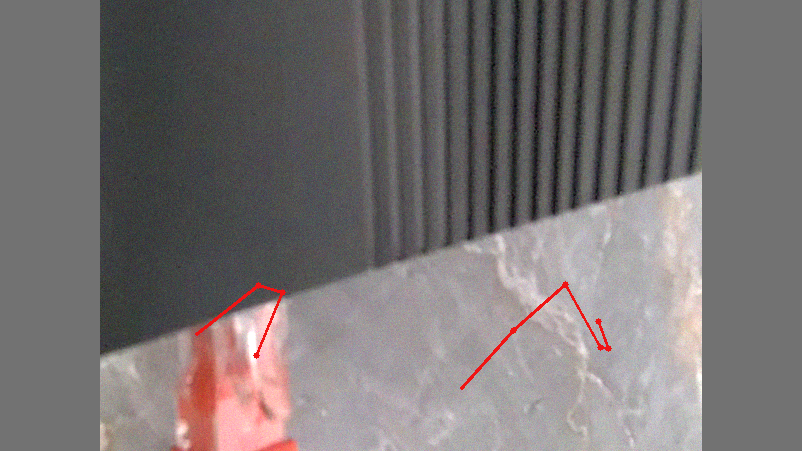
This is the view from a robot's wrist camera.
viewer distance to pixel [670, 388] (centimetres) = 15.8
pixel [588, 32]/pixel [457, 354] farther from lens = pixel [457, 354]
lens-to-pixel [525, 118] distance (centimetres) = 7.2
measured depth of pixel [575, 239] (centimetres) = 12.7
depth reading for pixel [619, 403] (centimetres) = 14.7
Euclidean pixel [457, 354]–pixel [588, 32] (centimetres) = 5.7
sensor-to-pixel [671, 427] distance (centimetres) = 16.2
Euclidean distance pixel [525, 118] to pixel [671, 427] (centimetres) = 11.6
